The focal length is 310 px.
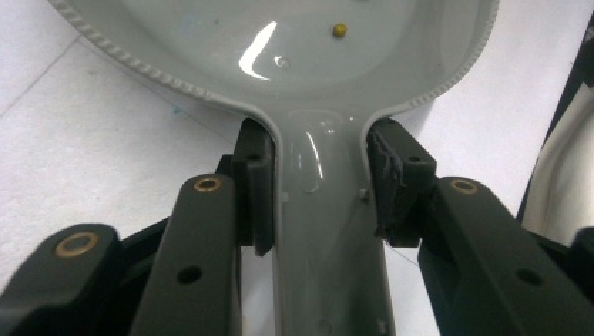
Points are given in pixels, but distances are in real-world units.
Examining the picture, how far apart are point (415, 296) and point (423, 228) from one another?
0.067m

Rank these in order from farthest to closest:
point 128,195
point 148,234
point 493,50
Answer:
1. point 493,50
2. point 128,195
3. point 148,234

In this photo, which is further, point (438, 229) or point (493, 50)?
point (493, 50)

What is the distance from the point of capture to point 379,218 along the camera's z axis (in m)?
0.084

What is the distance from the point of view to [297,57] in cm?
11.9

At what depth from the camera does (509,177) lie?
0.153 meters

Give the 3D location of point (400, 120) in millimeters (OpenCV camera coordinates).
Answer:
(48, -22, 141)

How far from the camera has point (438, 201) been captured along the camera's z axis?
7.3 cm

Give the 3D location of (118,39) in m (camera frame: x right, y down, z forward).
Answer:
(-0.047, -0.034, 0.081)

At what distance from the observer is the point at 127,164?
10.9 cm

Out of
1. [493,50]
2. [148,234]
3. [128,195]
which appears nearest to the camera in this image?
[148,234]

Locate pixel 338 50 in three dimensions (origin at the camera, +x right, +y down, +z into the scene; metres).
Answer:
(0.017, -0.047, 0.124)

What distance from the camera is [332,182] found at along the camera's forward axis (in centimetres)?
8.7

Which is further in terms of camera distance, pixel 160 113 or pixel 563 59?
pixel 563 59

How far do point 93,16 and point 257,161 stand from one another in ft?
0.187

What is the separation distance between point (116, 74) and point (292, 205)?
0.274 ft

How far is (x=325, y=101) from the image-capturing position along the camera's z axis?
0.107m

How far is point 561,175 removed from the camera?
25.0 centimetres

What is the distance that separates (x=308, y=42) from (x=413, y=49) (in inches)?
1.66

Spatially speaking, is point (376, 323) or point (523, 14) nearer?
point (376, 323)

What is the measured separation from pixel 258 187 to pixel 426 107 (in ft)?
0.344

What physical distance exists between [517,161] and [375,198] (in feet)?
0.375

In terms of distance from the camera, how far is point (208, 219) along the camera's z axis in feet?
0.208
